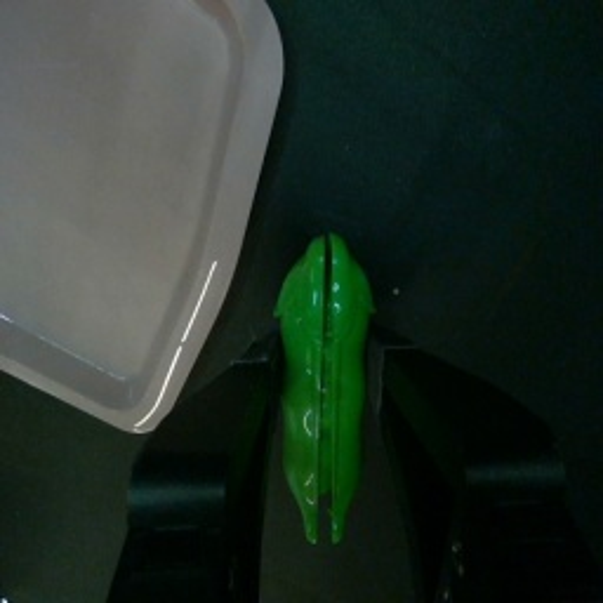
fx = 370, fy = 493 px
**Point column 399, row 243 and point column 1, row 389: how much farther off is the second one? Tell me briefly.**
Looks like 2.5 cm.

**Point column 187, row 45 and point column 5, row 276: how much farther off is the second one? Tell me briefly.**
Looks like 2.5 cm.

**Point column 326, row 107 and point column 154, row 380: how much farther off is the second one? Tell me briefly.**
Looks like 3.0 cm.

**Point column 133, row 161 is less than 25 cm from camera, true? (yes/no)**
yes

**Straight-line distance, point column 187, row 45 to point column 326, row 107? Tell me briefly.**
Somewhere around 4.2 cm.

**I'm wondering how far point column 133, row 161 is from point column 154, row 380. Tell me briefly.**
Looks like 6.1 cm.

